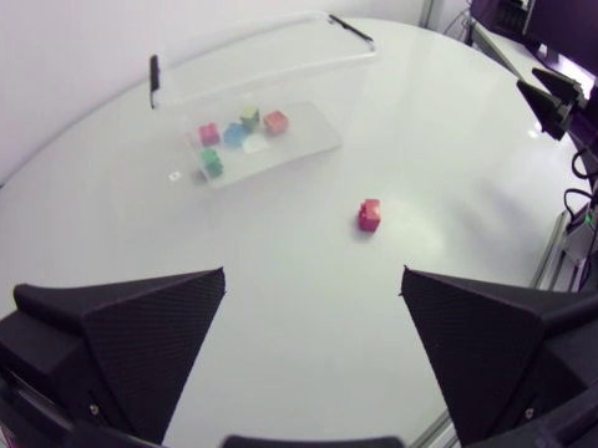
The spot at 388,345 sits 30.0 cm from the camera.
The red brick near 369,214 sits 35.4 cm from the camera.
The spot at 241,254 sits 35.9 cm from the camera.
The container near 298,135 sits 38.8 cm from the camera.
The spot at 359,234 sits 37.2 cm from the camera.
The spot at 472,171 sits 42.9 cm from the camera.
